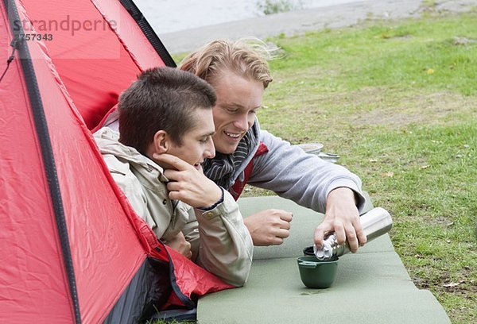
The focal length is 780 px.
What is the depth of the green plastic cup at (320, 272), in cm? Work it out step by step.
Edge pixels: (297, 262), (338, 262)
True span: about 15.0 cm
Span in pixels = 338 - 297 = 41 px
Depth = focal length * true span / span in pixels = 780 * 15.0 / 41 = 285.4 cm
